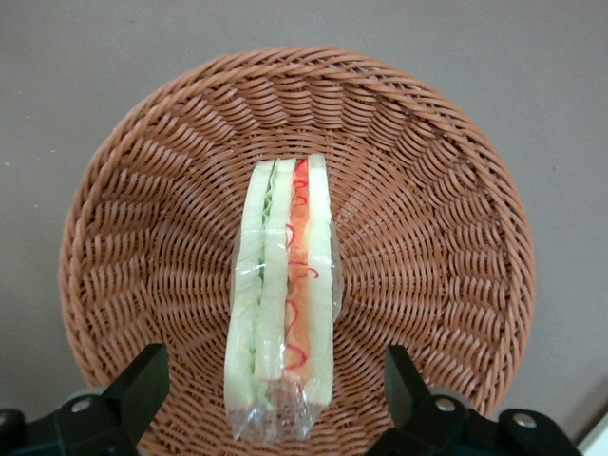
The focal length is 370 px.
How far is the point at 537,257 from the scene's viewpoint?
27.8cm

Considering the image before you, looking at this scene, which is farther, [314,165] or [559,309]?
[559,309]

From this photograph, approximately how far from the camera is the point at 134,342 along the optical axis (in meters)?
0.26

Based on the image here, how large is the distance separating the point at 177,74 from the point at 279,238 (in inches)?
6.28

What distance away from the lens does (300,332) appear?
16.7 cm

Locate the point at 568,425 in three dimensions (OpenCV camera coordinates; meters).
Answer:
(0.210, 0.154, 0.295)

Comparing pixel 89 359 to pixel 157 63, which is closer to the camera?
pixel 89 359

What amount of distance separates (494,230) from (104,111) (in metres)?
0.28

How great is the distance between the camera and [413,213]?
0.26m

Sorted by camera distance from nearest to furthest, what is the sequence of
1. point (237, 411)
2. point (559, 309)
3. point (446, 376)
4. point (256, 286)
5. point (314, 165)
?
point (237, 411), point (256, 286), point (314, 165), point (446, 376), point (559, 309)

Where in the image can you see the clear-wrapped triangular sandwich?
[283, 290]

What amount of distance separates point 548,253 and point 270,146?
22.3 centimetres

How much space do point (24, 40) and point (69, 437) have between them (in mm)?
291

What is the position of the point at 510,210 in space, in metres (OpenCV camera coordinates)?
(0.121, -0.013, 0.217)

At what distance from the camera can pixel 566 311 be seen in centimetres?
28.3

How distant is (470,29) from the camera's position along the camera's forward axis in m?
0.26

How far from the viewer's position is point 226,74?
20.7cm

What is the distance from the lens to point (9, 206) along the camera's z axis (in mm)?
277
